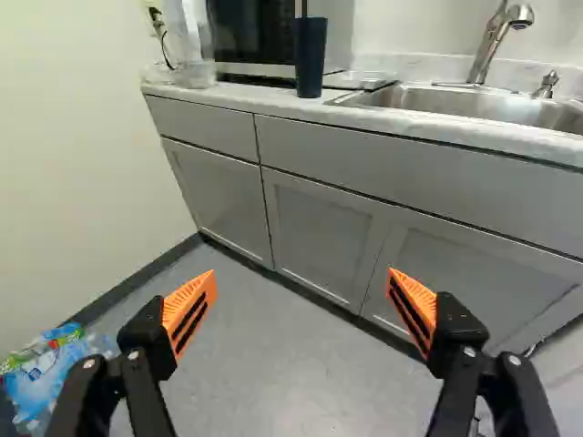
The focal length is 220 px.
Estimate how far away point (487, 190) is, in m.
0.430
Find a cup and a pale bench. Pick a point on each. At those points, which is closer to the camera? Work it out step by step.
Cup: at (311, 57), depth ≈ 54.5 cm
Pale bench: at (251, 98), depth ≈ 61.6 cm
Comparison: 54.5 < 61.6
Closer to the camera: cup
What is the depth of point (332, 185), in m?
0.629
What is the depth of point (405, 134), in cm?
45.3
